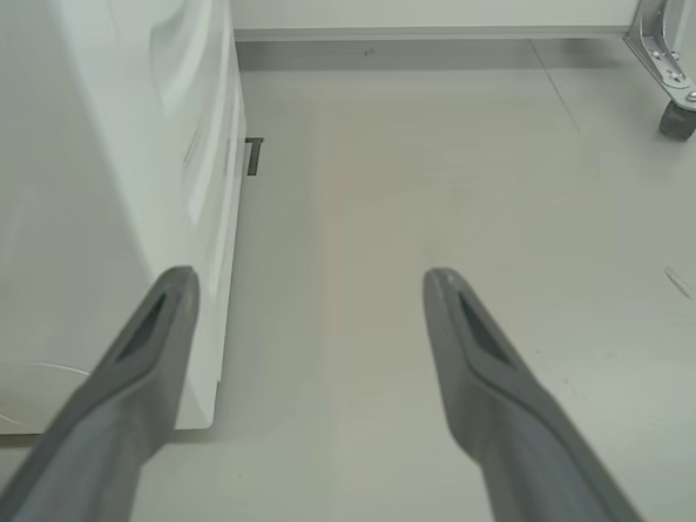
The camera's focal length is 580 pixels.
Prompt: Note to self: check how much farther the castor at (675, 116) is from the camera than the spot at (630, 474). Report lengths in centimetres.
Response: 27.4

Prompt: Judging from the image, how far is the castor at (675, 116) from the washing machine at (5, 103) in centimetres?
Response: 76.7

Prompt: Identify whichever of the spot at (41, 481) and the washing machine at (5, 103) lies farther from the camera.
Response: washing machine at (5, 103)

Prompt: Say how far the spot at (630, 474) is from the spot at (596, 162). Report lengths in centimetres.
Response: 39.8

